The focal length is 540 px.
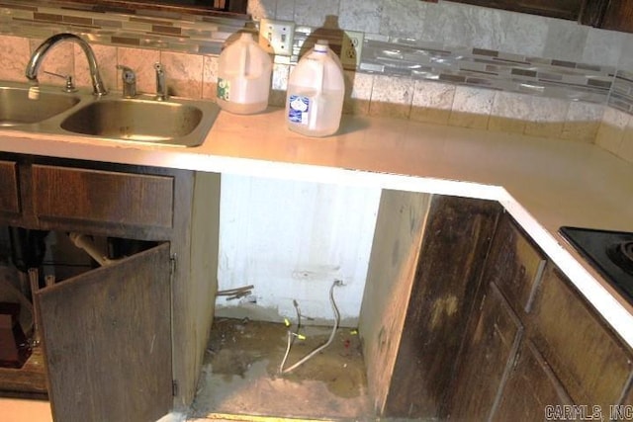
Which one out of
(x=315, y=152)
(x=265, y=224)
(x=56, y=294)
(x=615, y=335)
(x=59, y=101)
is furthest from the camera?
(x=265, y=224)

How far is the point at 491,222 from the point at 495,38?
683 mm

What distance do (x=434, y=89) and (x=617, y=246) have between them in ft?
2.93

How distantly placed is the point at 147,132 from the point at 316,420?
1035 mm

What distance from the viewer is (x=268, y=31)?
65.5 inches

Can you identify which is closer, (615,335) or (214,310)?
(615,335)

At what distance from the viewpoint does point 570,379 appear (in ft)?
3.22

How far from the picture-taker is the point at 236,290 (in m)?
2.06

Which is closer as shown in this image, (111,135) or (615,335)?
(615,335)

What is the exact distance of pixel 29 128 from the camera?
1258 mm

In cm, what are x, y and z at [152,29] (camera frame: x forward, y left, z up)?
(164, 50, 55)

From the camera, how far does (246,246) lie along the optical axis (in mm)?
1999

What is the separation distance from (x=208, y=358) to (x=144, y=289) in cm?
65

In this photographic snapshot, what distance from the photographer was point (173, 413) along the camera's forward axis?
1.59 metres

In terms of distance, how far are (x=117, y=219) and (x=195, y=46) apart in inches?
26.3

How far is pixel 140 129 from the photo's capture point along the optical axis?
5.46 ft

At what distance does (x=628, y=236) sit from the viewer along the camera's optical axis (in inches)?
42.8

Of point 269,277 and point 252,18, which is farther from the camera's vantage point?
point 269,277

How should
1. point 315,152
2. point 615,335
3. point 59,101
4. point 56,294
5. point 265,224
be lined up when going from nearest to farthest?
point 615,335, point 56,294, point 315,152, point 59,101, point 265,224

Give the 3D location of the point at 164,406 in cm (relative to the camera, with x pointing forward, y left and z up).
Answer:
(153, 43, -55)

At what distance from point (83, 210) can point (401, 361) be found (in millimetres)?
940

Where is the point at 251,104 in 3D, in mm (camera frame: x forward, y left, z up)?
(1617, 194, 319)

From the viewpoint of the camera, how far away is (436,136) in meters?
1.66
